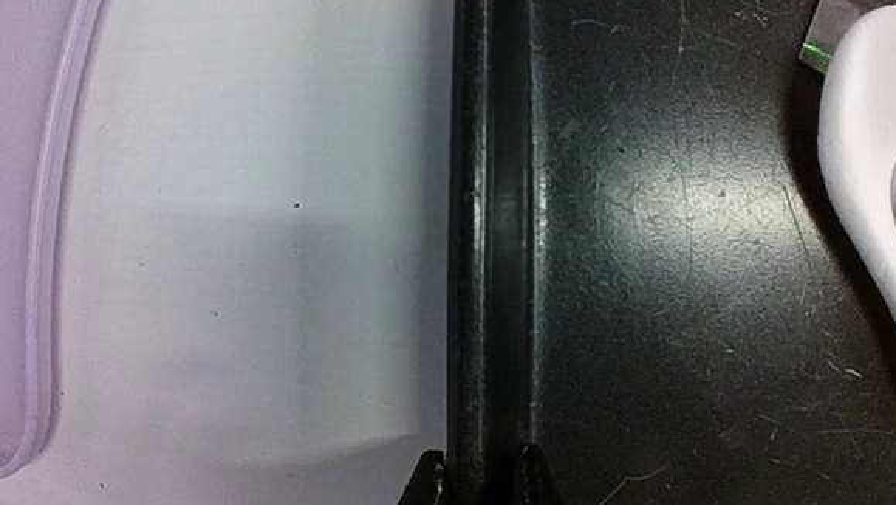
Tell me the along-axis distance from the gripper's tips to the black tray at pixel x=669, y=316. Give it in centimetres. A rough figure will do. 2 cm
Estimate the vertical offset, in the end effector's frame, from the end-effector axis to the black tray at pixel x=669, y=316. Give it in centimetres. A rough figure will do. 2 cm up
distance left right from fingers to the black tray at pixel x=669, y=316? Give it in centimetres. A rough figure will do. 4 cm right
